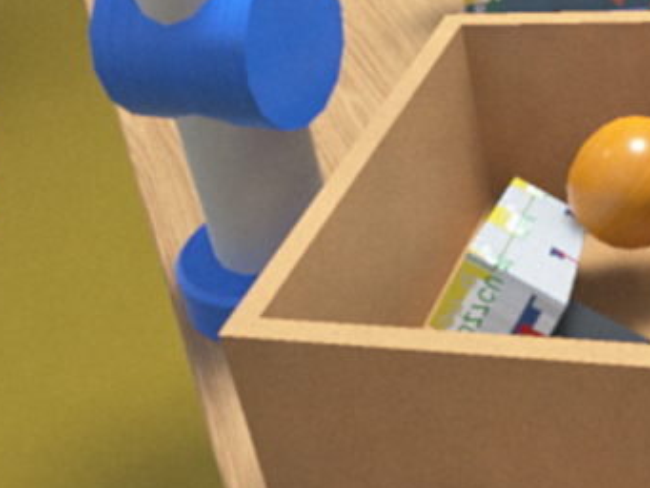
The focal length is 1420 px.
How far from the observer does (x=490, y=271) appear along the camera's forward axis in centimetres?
58.5

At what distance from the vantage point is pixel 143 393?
7.114 ft

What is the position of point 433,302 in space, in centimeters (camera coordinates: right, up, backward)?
(5.9, -3.2, -77.4)

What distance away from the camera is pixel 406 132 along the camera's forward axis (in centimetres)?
72.9

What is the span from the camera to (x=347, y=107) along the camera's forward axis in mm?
1005

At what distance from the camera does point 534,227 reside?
67.7 centimetres

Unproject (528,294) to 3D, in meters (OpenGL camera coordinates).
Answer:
(0.084, -0.021, -0.583)

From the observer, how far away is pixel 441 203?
2.553 feet

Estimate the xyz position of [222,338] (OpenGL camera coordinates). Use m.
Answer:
(-0.042, -0.039, -0.588)

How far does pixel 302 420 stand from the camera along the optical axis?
0.60 metres

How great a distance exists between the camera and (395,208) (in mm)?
720

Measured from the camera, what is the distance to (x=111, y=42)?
72.3 centimetres
